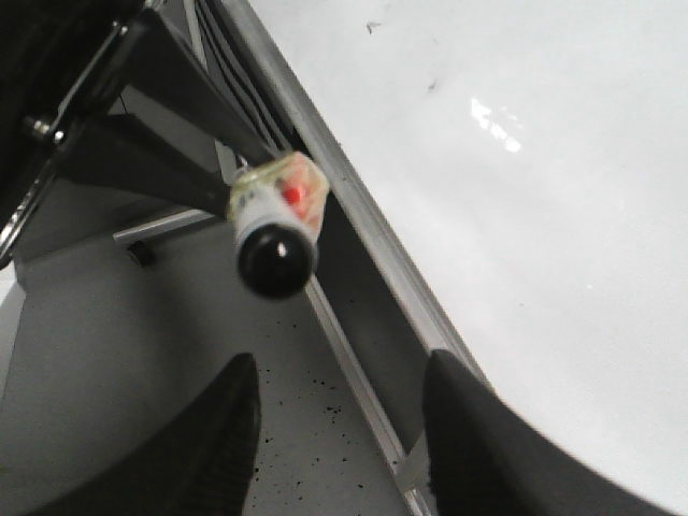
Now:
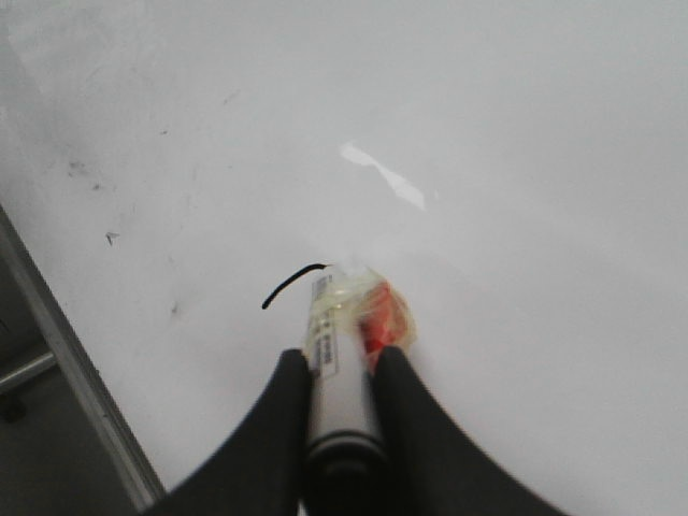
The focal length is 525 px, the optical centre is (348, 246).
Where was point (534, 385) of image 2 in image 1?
out of view
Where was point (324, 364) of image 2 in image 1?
moved
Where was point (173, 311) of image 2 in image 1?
[431, 88]
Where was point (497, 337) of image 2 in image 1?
out of view
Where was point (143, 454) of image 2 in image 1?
[378, 209]
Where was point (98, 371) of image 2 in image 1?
[340, 143]
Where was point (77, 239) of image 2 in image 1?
[334, 30]
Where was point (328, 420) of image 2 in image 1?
moved
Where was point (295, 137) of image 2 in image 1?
out of view
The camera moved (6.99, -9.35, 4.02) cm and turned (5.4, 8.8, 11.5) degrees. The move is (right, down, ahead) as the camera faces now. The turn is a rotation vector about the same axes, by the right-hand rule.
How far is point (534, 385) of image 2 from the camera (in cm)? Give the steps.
Same point in image 1: out of view, so can't triangulate
Estimated depth ≈ 16.9 cm
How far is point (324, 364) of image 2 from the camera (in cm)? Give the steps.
Same point in image 1: it moved, so can't triangulate
Estimated depth ≈ 10.6 cm
